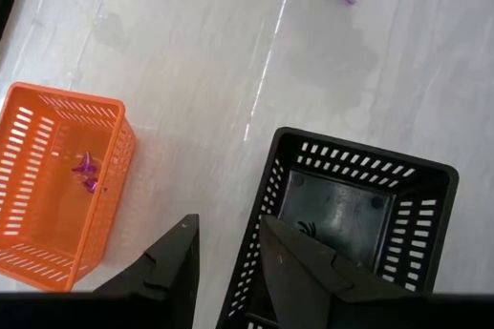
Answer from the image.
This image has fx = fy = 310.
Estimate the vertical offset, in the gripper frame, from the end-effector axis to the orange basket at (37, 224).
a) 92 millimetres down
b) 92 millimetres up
a
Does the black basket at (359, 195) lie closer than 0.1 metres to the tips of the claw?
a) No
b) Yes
a
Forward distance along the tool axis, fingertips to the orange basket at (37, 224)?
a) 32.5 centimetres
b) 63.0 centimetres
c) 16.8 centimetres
c
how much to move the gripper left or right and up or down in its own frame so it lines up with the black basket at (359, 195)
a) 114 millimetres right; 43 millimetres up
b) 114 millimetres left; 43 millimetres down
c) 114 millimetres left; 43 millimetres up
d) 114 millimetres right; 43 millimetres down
d
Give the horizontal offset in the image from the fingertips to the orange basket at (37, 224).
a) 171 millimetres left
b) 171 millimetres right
a
